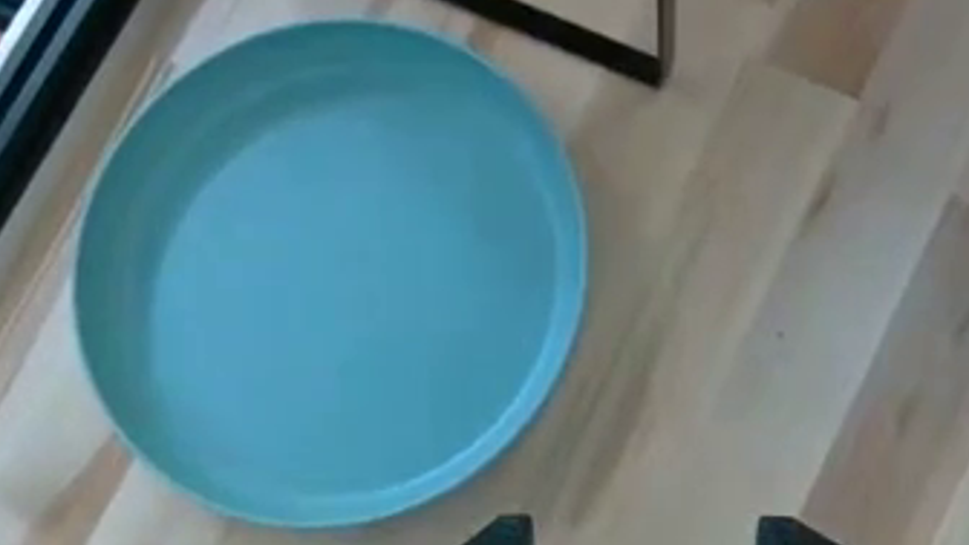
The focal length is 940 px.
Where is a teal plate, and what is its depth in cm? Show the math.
Pixel: (330, 275)
Edge pixels: (76, 275), (583, 275)
Size in the image = 583 − 76 = 507 px
True size ≈ 18.5 cm
Depth = focal length × true size / size in the image = 940 × 18.5 / 507 = 34.3 cm
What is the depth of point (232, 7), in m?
0.371
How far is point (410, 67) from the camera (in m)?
0.351
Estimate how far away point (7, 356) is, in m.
0.354
